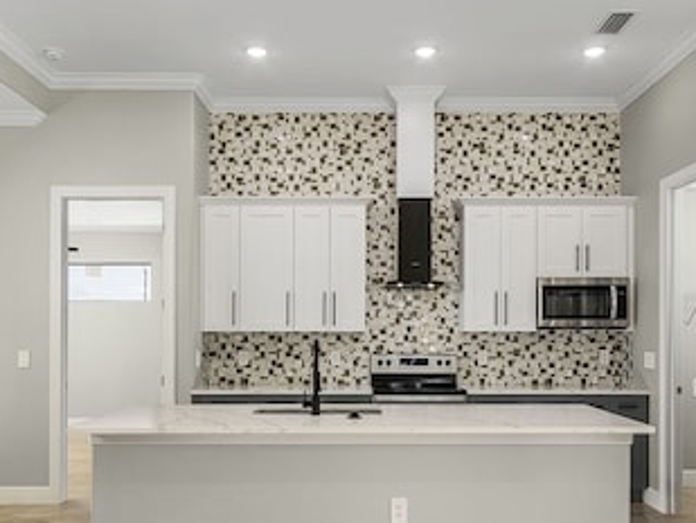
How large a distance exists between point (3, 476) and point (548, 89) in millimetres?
4961

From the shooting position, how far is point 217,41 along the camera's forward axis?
212 inches

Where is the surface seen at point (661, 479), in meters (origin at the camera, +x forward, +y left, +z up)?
(5.69, -2.19, -1.52)

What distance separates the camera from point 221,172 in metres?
6.76

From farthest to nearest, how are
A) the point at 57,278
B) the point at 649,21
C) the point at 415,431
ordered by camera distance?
1. the point at 57,278
2. the point at 649,21
3. the point at 415,431

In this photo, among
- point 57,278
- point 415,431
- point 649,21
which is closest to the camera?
point 415,431

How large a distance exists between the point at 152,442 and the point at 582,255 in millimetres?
3707

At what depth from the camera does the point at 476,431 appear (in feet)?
12.0

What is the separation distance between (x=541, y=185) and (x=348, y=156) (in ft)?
5.14

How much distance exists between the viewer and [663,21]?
16.3 ft

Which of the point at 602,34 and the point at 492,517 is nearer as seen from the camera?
the point at 492,517

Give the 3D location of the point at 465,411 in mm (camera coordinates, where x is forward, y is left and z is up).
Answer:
(4278, -609, -780)

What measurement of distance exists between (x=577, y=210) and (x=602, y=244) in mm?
318

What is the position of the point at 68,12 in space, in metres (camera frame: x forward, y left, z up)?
(4.92, 1.59, 1.41)

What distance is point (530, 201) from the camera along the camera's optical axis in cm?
633

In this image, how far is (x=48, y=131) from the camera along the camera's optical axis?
246 inches

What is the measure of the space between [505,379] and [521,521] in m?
2.78

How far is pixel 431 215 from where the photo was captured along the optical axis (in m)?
6.47

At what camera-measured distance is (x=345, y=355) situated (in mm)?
6645

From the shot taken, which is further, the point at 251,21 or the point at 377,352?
the point at 377,352

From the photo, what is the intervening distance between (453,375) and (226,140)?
2.60 metres

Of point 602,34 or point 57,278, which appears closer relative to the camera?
point 602,34

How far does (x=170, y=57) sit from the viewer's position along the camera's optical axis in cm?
570
